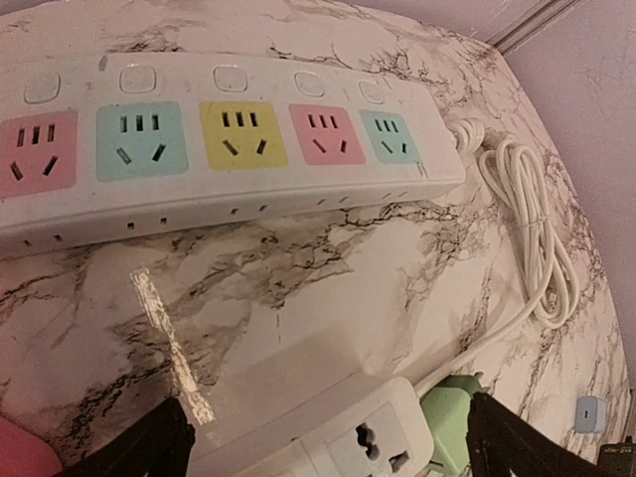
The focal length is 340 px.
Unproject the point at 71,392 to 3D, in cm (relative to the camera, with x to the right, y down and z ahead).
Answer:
(-9.7, 5.6, 9.5)

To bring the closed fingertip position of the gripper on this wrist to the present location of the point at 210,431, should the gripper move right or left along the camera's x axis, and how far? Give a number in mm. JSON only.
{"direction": "left", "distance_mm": 47}

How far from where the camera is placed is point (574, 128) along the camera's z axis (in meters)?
0.436

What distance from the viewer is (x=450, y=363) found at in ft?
0.587

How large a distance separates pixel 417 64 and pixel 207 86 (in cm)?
23.3

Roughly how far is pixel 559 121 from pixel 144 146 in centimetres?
60.9

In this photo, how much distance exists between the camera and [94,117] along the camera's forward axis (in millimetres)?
100

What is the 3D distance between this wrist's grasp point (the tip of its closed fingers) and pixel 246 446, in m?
0.041

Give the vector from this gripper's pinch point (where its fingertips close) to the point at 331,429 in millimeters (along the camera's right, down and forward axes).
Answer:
(2, 15, 18)

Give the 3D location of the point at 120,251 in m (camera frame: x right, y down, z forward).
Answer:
(-0.084, 0.003, 0.121)

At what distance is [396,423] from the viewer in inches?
4.91

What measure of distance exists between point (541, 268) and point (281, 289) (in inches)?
9.21

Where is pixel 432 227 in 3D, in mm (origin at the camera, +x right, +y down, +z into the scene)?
(72, -12, 216)

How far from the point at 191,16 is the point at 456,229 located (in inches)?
9.23

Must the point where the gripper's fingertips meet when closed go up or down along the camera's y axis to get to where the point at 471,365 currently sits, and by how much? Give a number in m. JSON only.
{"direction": "down", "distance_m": 0.027}

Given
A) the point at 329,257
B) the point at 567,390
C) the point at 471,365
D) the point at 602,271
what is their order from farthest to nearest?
1. the point at 602,271
2. the point at 567,390
3. the point at 471,365
4. the point at 329,257

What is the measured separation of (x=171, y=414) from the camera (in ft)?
0.275

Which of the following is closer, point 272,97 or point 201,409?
point 201,409

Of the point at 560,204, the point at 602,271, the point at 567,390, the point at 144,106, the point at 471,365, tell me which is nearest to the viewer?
the point at 144,106

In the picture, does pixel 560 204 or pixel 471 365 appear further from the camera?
pixel 560 204

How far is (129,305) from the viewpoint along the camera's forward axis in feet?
0.384

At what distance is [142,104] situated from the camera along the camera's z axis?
0.365 feet

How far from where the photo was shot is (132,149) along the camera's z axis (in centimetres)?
10.6

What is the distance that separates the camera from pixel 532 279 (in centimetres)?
25.0

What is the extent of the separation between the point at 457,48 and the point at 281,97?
0.337 m

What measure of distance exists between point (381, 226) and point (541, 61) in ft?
1.703
